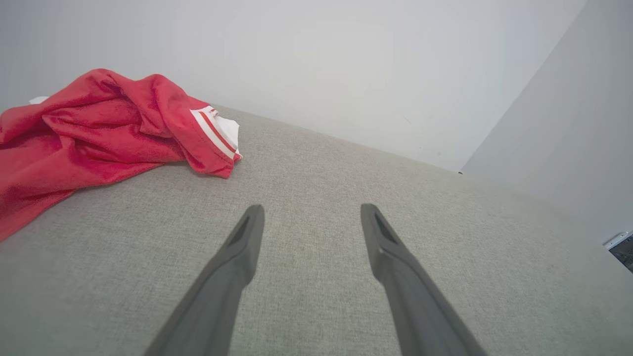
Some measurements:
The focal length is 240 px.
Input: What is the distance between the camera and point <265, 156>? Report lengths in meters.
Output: 0.327
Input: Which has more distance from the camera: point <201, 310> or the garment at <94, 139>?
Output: garment at <94, 139>
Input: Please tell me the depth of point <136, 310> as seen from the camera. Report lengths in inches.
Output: 6.3
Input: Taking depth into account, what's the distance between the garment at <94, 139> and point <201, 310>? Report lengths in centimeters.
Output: 24.6
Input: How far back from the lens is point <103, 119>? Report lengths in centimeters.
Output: 22.8
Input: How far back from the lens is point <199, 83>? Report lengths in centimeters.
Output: 58.6
